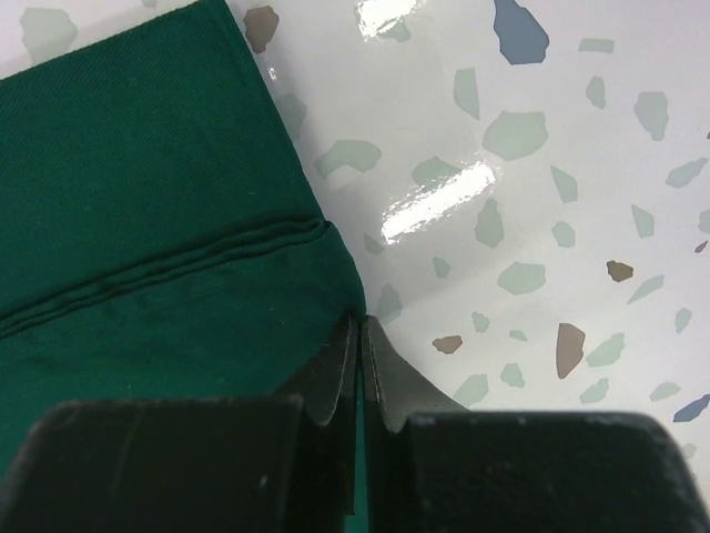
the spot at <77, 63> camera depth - 10.9 cm
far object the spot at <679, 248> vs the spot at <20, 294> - the spot at <679, 248>
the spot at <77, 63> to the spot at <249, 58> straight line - 4.3 cm
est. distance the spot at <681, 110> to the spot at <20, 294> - 21.4 cm
